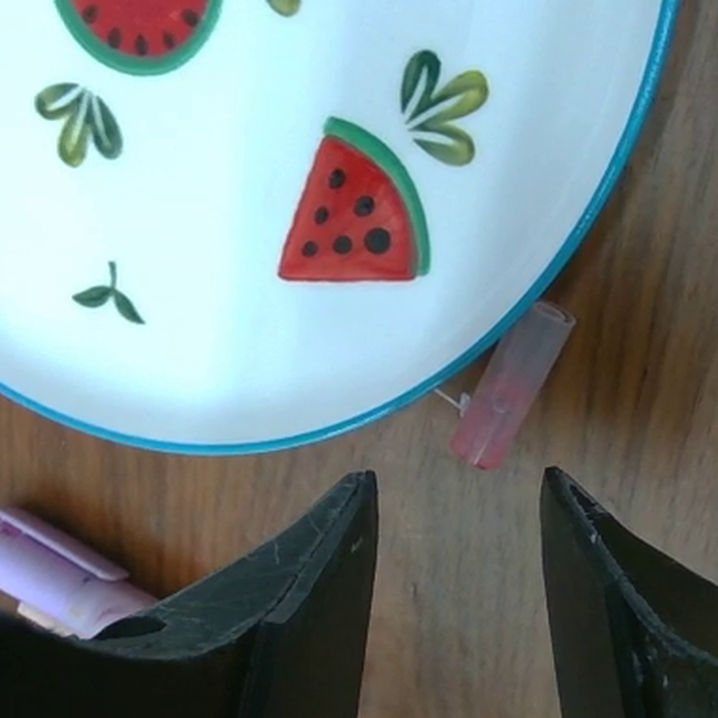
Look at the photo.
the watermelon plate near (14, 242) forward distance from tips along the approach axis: 6.1cm
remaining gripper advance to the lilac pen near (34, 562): 1.2cm
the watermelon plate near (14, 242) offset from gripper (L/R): 10.7cm left
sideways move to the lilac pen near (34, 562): 11.4cm left
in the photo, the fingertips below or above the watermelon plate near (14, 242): below
